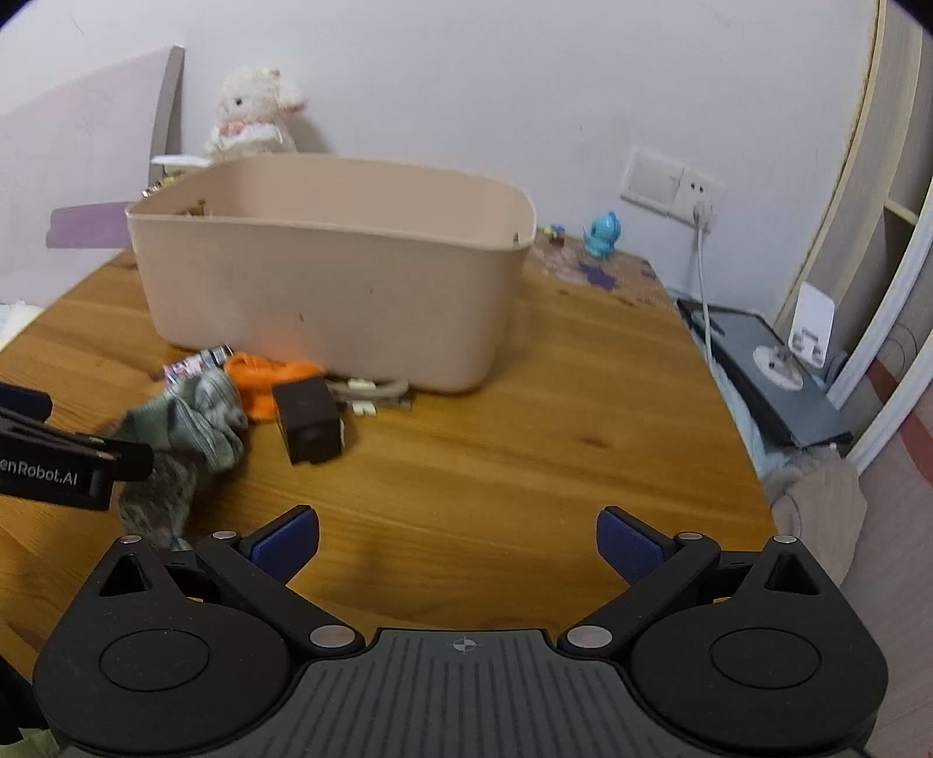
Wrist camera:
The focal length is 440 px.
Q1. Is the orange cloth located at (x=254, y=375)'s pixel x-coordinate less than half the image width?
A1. yes

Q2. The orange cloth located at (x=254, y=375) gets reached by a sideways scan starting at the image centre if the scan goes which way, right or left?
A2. left

